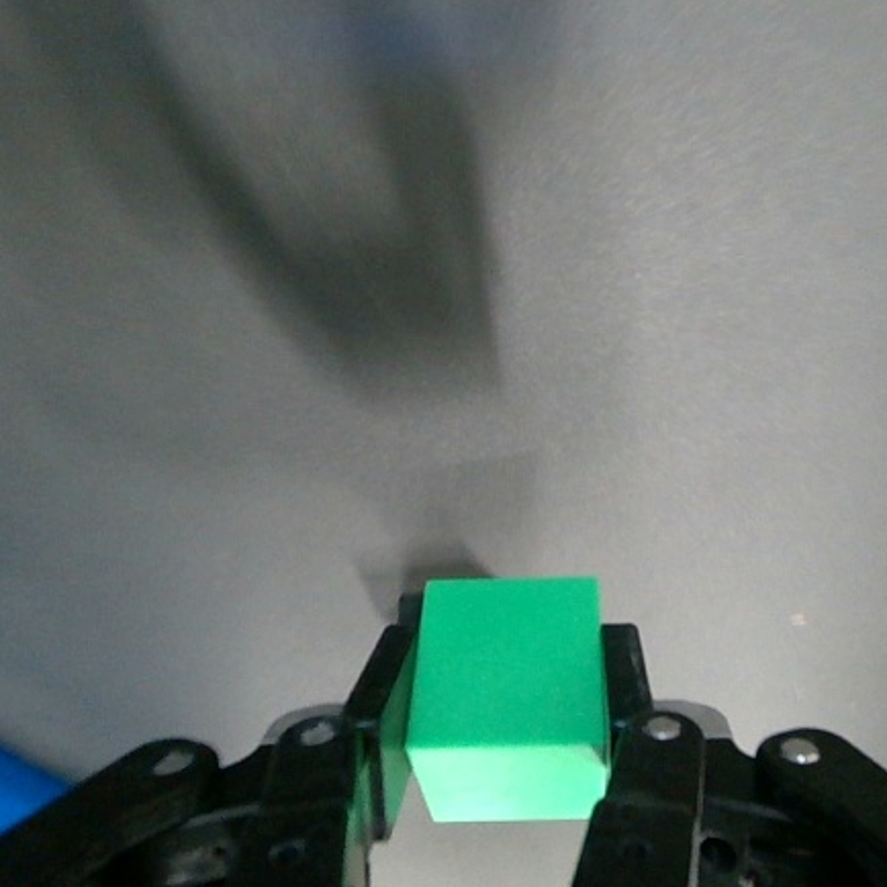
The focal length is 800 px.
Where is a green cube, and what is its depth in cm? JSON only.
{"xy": [507, 738], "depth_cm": 13.3}
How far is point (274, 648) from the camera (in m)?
0.281
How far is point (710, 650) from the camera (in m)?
0.313
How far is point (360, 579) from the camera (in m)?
0.257
